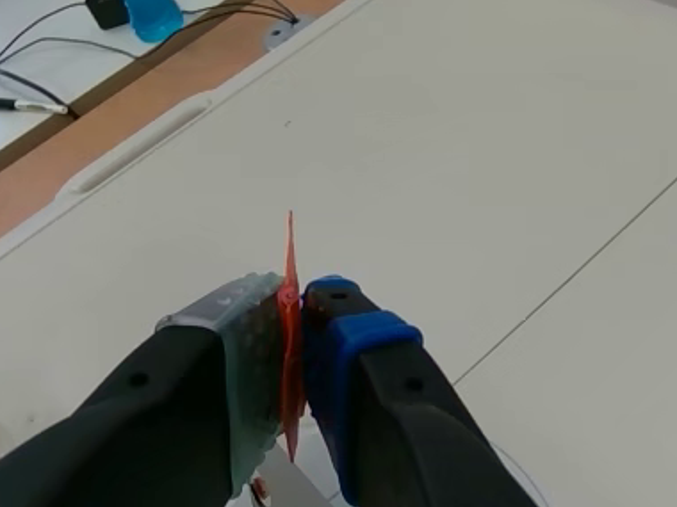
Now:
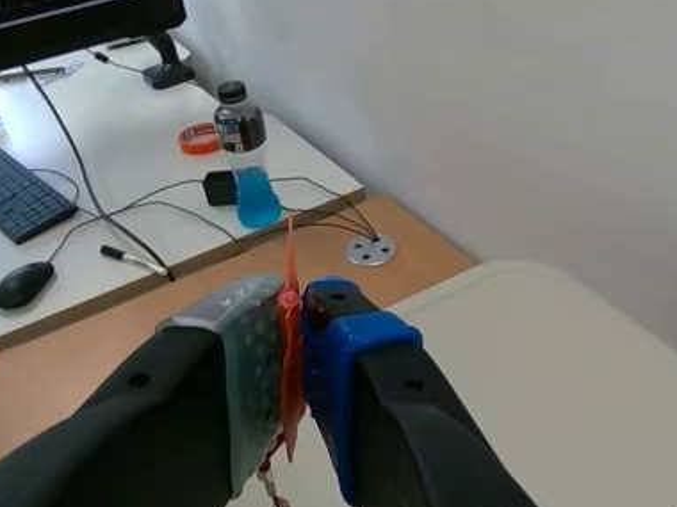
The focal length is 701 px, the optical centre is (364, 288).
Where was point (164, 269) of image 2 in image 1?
[64, 107]
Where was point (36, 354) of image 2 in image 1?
out of view
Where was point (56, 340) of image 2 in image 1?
out of view
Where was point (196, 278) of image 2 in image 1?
[100, 109]
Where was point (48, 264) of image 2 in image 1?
out of view
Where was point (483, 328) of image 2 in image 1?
[407, 31]
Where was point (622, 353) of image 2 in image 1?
[584, 16]
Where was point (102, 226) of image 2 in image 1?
out of view
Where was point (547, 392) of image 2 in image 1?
[496, 80]
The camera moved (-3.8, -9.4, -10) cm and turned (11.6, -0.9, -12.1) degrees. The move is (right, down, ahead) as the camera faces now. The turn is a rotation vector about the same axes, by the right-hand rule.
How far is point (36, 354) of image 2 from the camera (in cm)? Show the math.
Same point in image 1: out of view, so can't triangulate
Depth: about 92.3 cm
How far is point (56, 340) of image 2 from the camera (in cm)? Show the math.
Same point in image 1: out of view, so can't triangulate
Depth: about 93.8 cm
